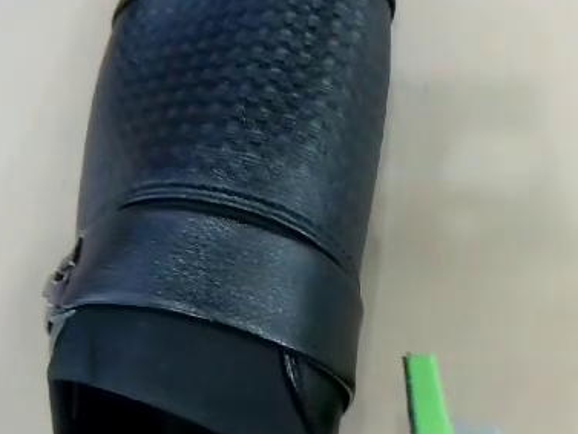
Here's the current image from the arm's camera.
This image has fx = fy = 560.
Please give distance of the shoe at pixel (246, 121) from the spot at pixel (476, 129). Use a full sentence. In the real scene, the shoe at pixel (246, 121) and the spot at pixel (476, 129) are separated by 0.085 meters, point to point.
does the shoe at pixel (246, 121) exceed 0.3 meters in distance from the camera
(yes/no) no
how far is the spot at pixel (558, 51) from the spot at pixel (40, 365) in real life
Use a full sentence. A straight line from the spot at pixel (40, 365) to the spot at pixel (558, 51) would be 0.231 meters long.
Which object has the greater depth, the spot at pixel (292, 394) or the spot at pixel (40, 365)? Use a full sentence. Ranking the spot at pixel (292, 394) and the spot at pixel (40, 365) by depth, the farther comes out as the spot at pixel (40, 365).
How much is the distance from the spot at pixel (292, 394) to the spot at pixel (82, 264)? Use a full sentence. Measured in 3D, the distance from the spot at pixel (292, 394) to the spot at pixel (82, 264) is 0.055 meters.
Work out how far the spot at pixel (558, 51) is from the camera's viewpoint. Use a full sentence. The spot at pixel (558, 51) has a depth from the camera of 0.170 meters.
